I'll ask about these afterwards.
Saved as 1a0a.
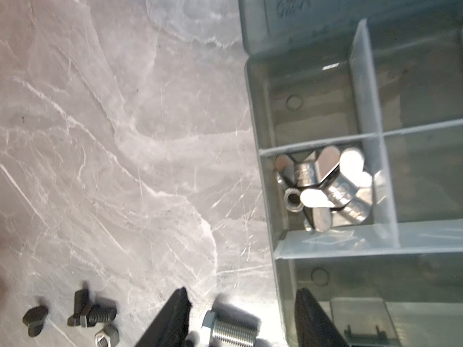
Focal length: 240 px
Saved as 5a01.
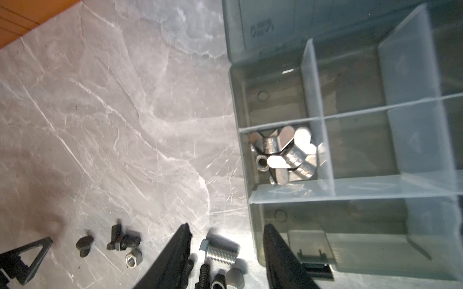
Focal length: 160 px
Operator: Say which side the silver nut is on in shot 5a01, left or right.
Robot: left
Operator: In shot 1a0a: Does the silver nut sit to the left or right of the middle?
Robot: left
